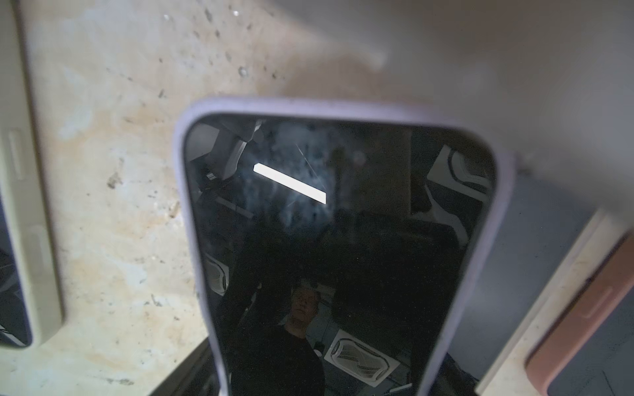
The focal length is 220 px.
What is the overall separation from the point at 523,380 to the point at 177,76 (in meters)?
0.208

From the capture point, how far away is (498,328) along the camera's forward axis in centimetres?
10.3

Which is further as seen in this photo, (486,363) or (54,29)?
(486,363)

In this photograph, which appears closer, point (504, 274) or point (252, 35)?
point (252, 35)

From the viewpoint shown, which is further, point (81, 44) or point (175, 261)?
point (175, 261)

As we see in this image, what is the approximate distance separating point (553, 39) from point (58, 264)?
21.1 centimetres

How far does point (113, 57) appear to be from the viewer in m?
0.076

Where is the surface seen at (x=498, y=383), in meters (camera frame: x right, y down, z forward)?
(0.098, 0.087, 0.117)

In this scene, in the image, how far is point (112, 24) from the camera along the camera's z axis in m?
0.073

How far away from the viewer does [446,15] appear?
0.225ft

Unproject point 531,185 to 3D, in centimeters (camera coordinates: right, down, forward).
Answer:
(8.2, -0.8, 8.3)

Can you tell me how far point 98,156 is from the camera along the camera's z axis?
0.087m

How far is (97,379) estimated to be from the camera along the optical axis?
129 mm

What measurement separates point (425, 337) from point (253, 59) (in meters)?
0.099

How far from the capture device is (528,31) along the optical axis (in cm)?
7.0

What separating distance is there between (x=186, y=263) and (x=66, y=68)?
0.079m

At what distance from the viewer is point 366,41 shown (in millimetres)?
73
